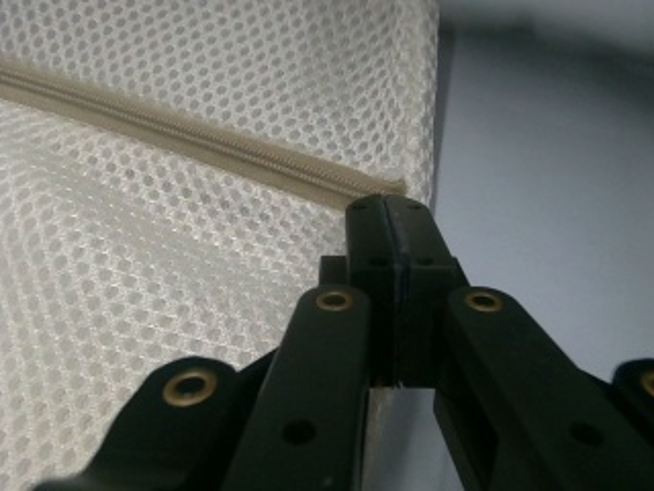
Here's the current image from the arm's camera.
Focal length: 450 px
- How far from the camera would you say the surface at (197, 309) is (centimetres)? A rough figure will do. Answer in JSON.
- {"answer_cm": 11}
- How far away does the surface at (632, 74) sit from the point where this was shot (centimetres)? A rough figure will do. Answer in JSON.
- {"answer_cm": 15}
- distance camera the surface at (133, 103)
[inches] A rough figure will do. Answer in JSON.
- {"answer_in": 5}
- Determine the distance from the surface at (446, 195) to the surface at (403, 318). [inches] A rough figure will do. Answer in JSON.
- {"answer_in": 2}
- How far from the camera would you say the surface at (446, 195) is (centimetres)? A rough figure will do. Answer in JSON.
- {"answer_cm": 12}
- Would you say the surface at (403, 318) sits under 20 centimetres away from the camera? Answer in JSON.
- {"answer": true}
